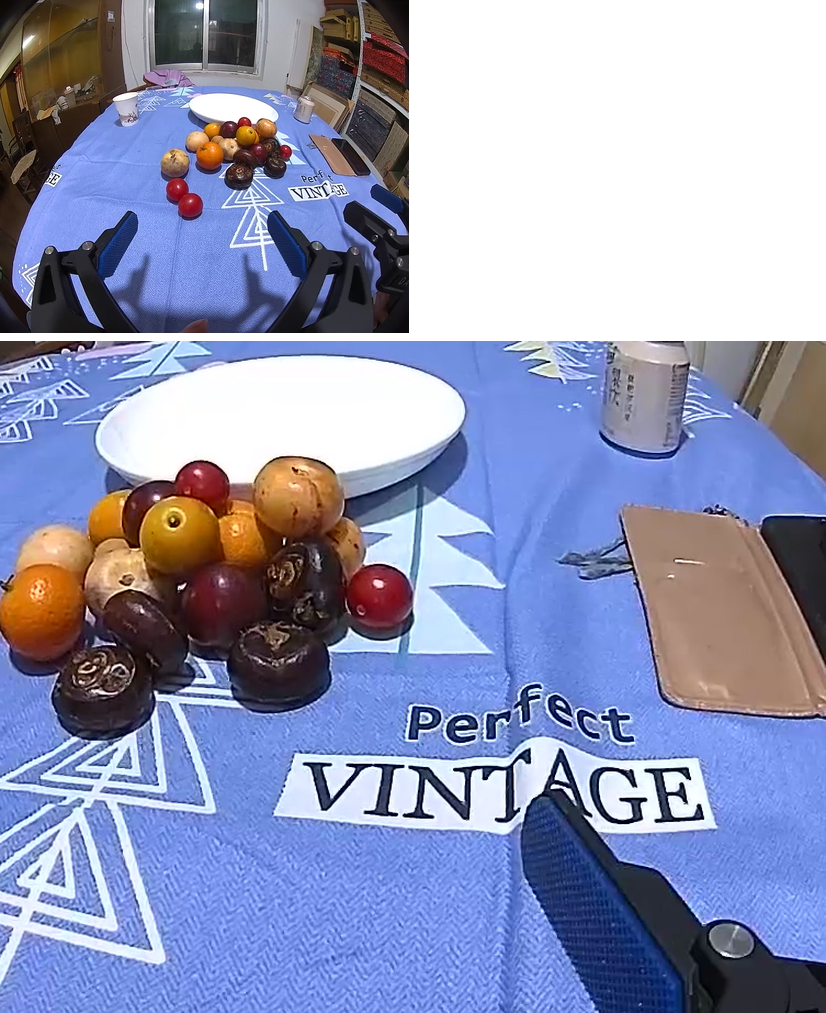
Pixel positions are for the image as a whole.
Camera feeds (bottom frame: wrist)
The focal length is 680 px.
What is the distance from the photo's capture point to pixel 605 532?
38.6 cm

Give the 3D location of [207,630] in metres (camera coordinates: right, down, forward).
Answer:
(-0.089, -0.020, 0.283)

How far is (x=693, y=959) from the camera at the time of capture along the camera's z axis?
0.077 meters

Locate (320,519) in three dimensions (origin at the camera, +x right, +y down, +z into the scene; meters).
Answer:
(-0.042, -0.072, 0.304)

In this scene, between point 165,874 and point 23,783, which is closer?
point 165,874

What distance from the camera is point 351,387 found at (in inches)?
20.43

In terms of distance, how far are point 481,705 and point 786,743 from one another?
141 mm

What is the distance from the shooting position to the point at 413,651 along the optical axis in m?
0.305

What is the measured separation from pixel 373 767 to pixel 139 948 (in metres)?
0.109

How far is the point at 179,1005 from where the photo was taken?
0.575ft

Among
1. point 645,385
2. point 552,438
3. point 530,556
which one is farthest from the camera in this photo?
point 552,438

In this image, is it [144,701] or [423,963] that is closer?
[423,963]

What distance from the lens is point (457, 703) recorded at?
0.282 meters

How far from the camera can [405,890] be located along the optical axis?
0.212 meters

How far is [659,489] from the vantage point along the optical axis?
429 millimetres

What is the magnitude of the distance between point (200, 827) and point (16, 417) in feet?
1.811

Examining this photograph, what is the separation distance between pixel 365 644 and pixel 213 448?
240 mm
